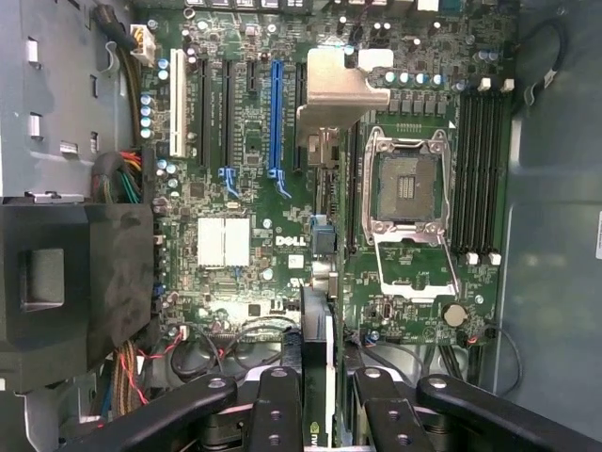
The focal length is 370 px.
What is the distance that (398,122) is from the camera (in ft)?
1.050

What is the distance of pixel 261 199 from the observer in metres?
0.322

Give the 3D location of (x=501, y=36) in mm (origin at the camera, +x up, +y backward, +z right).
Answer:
(168, -318, 175)

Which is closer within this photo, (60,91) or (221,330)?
(60,91)

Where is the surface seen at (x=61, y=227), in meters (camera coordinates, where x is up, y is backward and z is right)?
(0.002, -0.194, -0.126)

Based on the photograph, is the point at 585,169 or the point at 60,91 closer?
the point at 60,91

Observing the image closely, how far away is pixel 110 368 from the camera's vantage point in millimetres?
281

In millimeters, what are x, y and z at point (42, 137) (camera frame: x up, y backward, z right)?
(51, -202, -142)

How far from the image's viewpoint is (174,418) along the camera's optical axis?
3.25 inches

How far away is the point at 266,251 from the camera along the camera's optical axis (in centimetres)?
32.7

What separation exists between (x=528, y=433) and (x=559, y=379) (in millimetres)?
230

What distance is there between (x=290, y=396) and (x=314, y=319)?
0.052 meters

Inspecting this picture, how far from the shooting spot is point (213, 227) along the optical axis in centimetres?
31.6

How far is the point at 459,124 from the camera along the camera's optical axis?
1.055 ft

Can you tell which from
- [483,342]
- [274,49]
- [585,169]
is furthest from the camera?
[483,342]

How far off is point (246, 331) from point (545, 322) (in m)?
0.236

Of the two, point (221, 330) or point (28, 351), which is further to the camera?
point (221, 330)

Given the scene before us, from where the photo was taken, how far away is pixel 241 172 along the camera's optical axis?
320 mm

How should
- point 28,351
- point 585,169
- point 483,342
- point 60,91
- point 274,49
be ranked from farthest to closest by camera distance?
point 483,342 > point 274,49 > point 585,169 > point 60,91 > point 28,351

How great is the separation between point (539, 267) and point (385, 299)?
12.4 cm

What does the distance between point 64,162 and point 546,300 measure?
34.4cm

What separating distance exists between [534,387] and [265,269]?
23.3cm

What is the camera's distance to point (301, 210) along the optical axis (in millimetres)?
324
